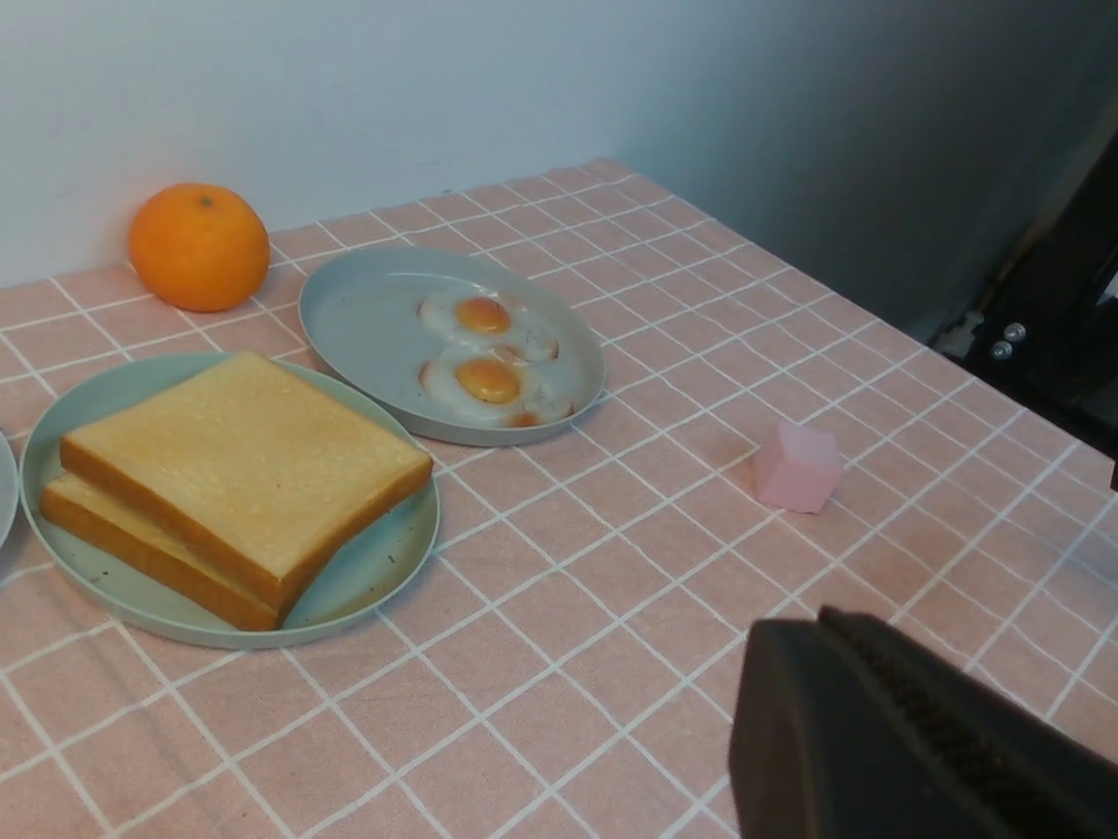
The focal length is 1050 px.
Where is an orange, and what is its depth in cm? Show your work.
Pixel: (199, 240)
Opposite edges: (128, 247), (269, 247)
Span in the image = 269 - 128 = 141 px
Physical span ≈ 8.5 cm
Depth = focal length × physical span / span in the image = 1050 × 8.5 / 141 = 63.3 cm
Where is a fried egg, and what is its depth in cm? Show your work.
Pixel: (479, 322)
Opposite edges: (419, 306), (555, 338)
Span in the image = √((555 - 419)² + (338 - 306)²) = 140 px
Physical span ≈ 9.9 cm
Depth = focal length × physical span / span in the image = 1050 × 9.9 / 140 = 74.2 cm
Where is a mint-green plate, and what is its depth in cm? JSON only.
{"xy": [376, 563], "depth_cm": 53.8}
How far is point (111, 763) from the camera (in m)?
0.408
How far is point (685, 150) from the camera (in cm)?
104.0
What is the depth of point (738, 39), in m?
0.991
